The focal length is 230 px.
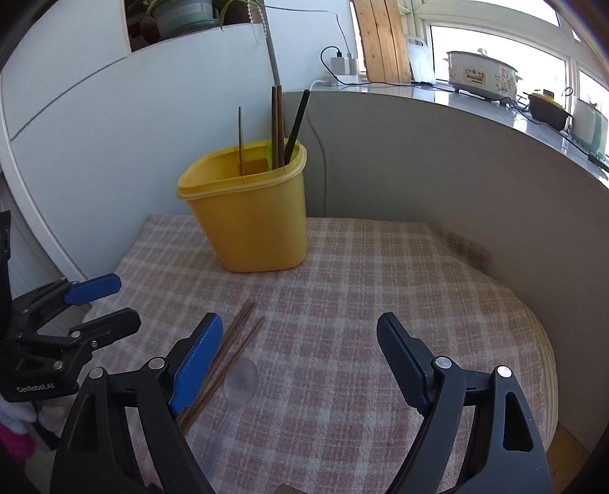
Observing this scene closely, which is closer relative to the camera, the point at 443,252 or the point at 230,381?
the point at 230,381

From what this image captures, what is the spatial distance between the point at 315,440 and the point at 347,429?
0.027 m

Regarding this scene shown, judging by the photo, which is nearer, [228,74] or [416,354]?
[416,354]

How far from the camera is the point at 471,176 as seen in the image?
0.224m

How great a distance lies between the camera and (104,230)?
0.357 meters

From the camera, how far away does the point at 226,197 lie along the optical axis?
0.660 ft

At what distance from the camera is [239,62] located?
360 millimetres

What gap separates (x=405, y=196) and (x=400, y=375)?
0.320m

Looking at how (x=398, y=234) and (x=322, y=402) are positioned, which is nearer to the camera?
(x=322, y=402)

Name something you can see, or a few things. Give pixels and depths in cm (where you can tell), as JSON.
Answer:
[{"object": "clear plastic spoon", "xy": [240, 384]}, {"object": "grey curved wall", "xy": [438, 182], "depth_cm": 27.4}, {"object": "yellow tub", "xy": [251, 217], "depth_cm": 22.1}]

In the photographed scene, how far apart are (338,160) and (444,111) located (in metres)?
0.235

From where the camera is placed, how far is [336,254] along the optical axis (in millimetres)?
286

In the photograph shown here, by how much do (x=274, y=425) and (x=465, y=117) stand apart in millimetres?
369

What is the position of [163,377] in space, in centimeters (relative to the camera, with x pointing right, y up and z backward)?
(-4.6, -4.2, -6.1)

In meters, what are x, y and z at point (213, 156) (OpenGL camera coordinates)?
(-0.109, 0.119, -0.261)

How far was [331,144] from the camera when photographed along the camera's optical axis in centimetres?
40.9

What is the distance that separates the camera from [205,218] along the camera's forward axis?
0.221 meters

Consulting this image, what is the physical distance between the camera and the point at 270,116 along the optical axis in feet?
1.580
